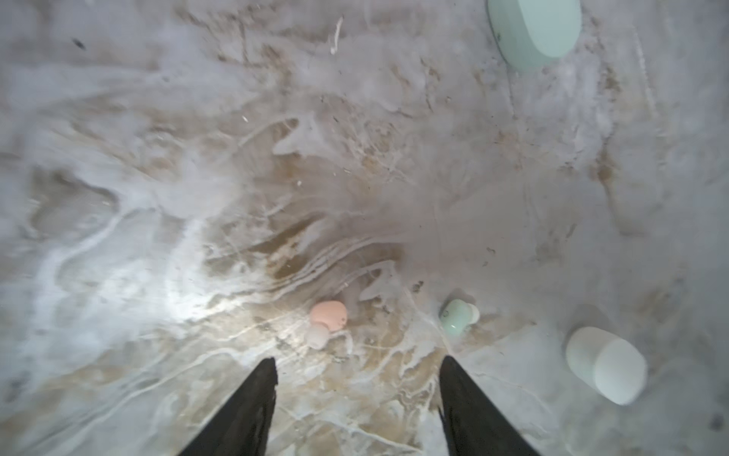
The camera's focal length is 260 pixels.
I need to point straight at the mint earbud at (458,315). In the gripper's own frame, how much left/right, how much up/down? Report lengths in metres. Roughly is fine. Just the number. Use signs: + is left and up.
[-0.06, -0.03]

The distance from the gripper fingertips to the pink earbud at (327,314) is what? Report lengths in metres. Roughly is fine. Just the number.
0.06

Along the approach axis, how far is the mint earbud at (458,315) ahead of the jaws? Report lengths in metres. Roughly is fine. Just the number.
0.06

